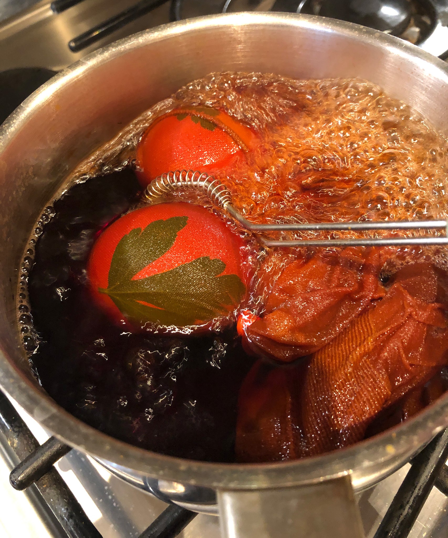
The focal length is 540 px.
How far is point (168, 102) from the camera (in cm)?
21.8
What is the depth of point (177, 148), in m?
0.20
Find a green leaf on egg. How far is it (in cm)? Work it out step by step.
Position in the image: (170, 285)
Edge pixels: (112, 261), (236, 304)
Apparent size = √((236 - 112)² + (304 - 261)²) = 131 px
Physical size ≈ 4.2 cm
Distance = focal length × physical size / apparent size = 540 × 4.2 / 131 = 17.3 cm
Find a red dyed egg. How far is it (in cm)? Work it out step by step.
Position in the image: (168, 267)
Edge pixels: (87, 269), (242, 264)
Apparent size = √((242 - 87)² + (269 - 264)²) = 155 px
Physical size ≈ 4.9 cm
Distance = focal length × physical size / apparent size = 540 × 4.9 / 155 = 17.1 cm
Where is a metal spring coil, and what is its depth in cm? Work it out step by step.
Position in the image: (189, 182)
Edge pixels: (150, 183), (228, 190)
Apparent size = √((228 - 150)² + (190 - 183)²) = 78 px
Physical size ≈ 2.7 cm
Distance = focal length × physical size / apparent size = 540 × 2.7 / 78 = 18.7 cm
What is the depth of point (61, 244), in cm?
19.7
